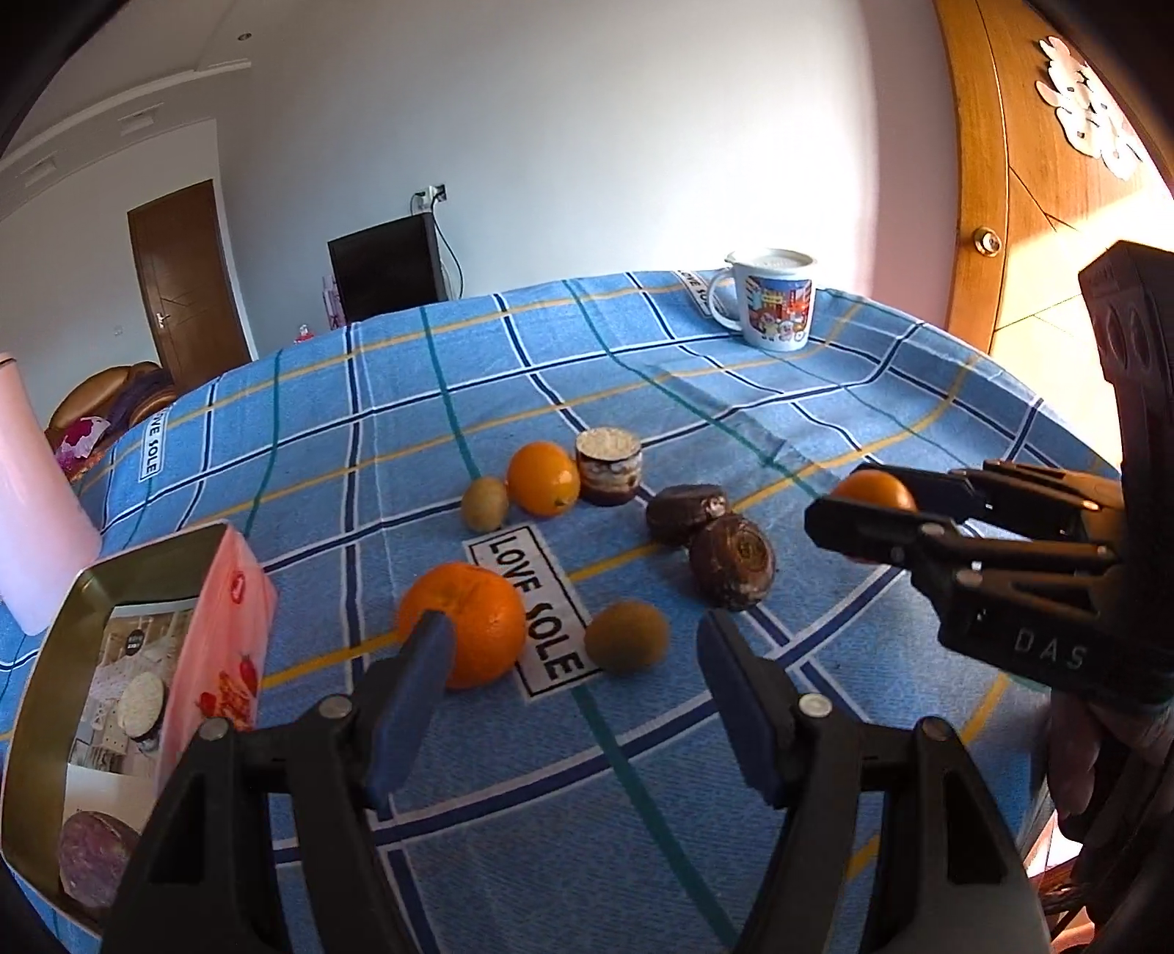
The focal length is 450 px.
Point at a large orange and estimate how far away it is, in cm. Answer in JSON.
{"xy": [483, 604], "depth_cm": 14.3}
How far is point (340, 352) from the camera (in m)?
0.367
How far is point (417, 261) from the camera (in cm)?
140.8
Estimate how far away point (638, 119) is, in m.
0.895
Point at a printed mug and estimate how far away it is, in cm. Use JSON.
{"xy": [772, 279], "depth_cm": 36.2}
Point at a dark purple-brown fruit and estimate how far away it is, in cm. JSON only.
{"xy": [731, 555], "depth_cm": 16.3}
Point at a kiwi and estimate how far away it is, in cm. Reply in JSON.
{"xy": [625, 637], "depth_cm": 14.4}
